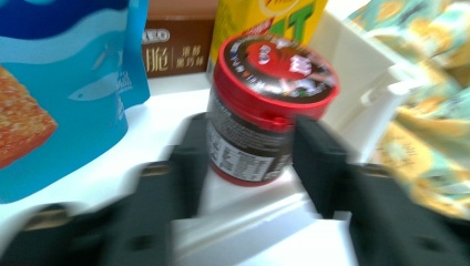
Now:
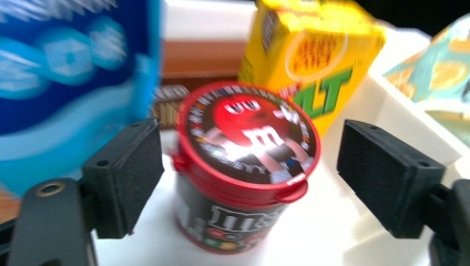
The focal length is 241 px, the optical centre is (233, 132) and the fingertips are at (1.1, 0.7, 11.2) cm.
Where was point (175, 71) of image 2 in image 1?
[157, 15]
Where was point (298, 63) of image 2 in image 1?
[271, 0]
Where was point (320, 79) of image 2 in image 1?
[290, 13]
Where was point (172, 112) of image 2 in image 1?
[154, 56]
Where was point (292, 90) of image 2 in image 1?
[266, 25]
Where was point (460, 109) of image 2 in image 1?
[398, 33]
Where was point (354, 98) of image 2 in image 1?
[316, 29]
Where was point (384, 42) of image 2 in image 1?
out of view
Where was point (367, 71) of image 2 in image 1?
[326, 5]
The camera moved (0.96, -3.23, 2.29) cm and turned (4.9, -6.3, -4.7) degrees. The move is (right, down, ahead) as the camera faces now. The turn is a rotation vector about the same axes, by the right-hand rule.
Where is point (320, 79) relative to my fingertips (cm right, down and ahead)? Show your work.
Same point in image 1: (290, 13)
Lens distortion: small
Without the rotation = (290, 13) rotated by (-4.9, 6.3, 4.7) degrees = (325, 40)
Shift in y = 40 - 79 = -39 px
Pixels from centre = 40 - 132 = -92 px
Depth = (focal length × move down - pixels from centre × move ahead) / shift = (241 × (-3.23) - (-92) × 2.29) / (-39) = (-778.43 - (-210.68)) / (-39) = -567.75 / (-39) = 14.6 cm
Right of the camera = (x - centre x) × depth / focal length = (320 - 233) × 14.6 / 241 = 5.3 cm
Down from the camera = (y - centre y) × depth / focal length = (79 - 132) × 14.6 / 241 = -3.2 cm
Offset = (right, down, depth) - fingertips = (5.3, -3.2, 14.6) - (1.1, 0.7, 11.2) = (4.2, -3.9, 3.4) cm
Is that point where the fingertips would close? no
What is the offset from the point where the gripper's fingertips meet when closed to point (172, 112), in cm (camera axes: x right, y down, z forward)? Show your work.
Same point in image 1: (154, 56)
Lens distortion: small
Without the rotation = (154, 56) rotated by (-4.9, 6.3, 4.7) degrees = (189, 75)
Shift in y = 75 - 112 = -37 px
Pixels from centre = 75 - 132 = -57 px
Depth = (focal length × move down - pixels from centre × move ahead) / shift = (241 × (-3.23) - (-57) × 2.29) / (-37) = (-778.43 - (-130.53)) / (-37) = -647.9 / (-37) = 17.5 cm
Right of the camera = (x - centre x) × depth / focal length = (172 - 233) × 17.5 / 241 = -4.4 cm
Down from the camera = (y - centre y) × depth / focal length = (112 - 132) × 17.5 / 241 = -1.5 cm
Offset = (right, down, depth) - fingertips = (-4.4, -1.5, 17.5) - (1.1, 0.7, 11.2) = (-5.5, -2.2, 6.3) cm
Is that point where the fingertips would close? no
